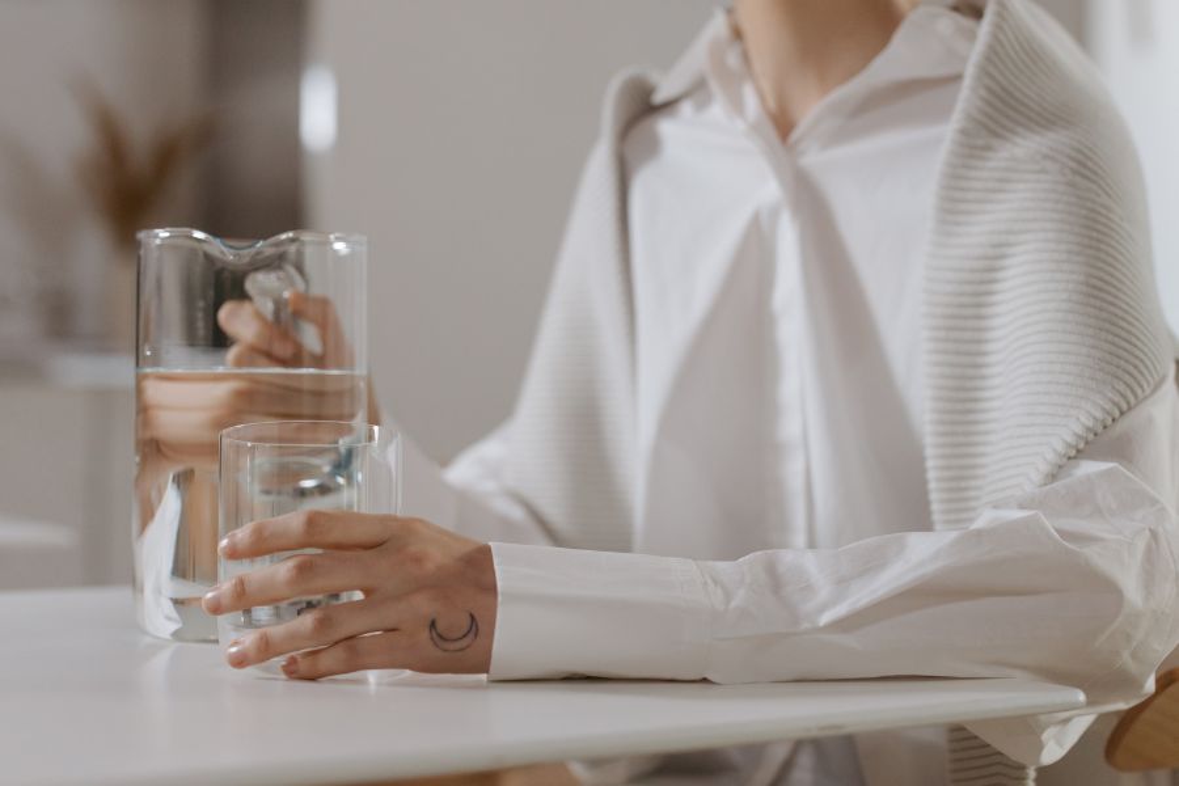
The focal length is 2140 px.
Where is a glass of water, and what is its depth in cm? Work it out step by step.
Position in the image: (299, 486)
Endpoints: (218, 638), (351, 423)
Size in pixels = √((351 − 218)² + (638 − 423)²) = 253 px
Physical size ≈ 13.3 cm
Depth = focal length × physical size / size in pixels = 2140 × 13.3 / 253 = 112.5 cm
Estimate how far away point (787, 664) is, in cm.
108.9
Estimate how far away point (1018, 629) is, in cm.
110.6
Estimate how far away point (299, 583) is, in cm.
105.5
